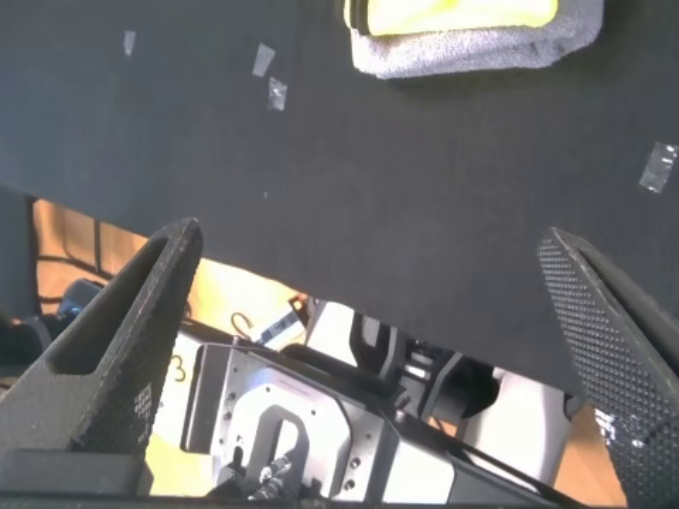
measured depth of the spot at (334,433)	0.475 m
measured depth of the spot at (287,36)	0.428 m
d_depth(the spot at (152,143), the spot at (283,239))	0.075 m
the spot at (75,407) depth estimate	0.073 m
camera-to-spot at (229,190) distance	0.496 m
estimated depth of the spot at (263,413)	0.509 m
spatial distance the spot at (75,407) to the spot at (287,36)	0.423 m
